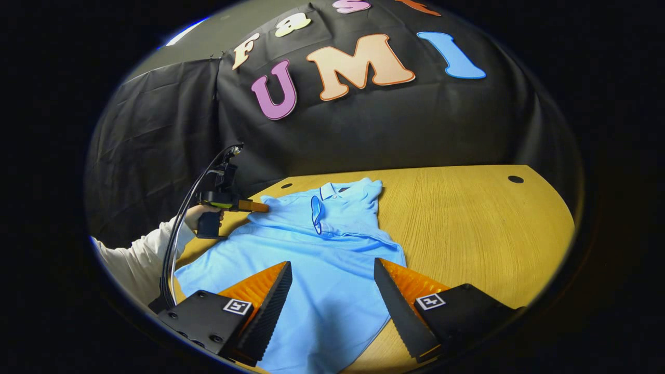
- Give me the depth of the spot at (390, 257). (Unit: meters)
- 0.204 m
- Give me the depth of the spot at (456, 241). (Unit: meters)
- 0.192 m
- Give me the depth of the spot at (212, 116). (Unit: meters)
- 0.710 m
- Give me the depth of the spot at (419, 202). (Unit: meters)
- 0.324 m
- Give me the depth of the spot at (253, 204). (Unit: meters)
- 0.396 m
- Give me the depth of the spot at (392, 195). (Unit: meters)
- 0.389 m
- Tell me how far into the scene the spot at (220, 129) sits, measured from the camera. (Unit: meters)
- 0.781 m
